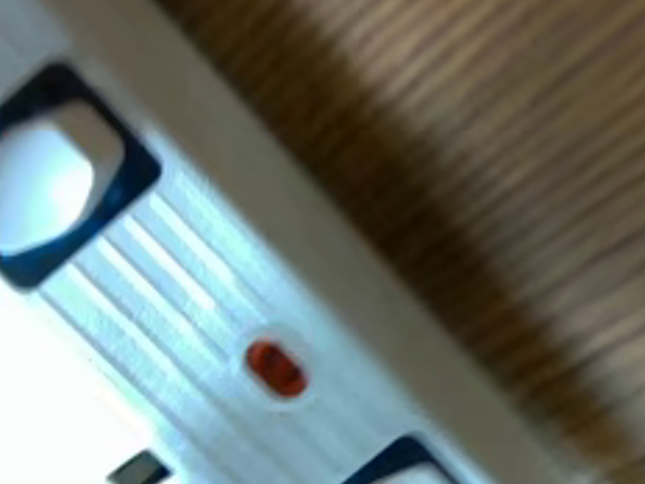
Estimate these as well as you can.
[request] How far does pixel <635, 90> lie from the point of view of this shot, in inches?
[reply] around 3.8 in
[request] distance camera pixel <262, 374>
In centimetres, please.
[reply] around 10.4 cm
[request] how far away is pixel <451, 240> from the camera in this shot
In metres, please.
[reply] around 0.112 m
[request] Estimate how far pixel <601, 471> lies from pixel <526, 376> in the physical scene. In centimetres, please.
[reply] around 1.8 cm
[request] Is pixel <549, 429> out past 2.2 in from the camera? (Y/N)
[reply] Y
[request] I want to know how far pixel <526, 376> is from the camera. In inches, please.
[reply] around 4.6 in
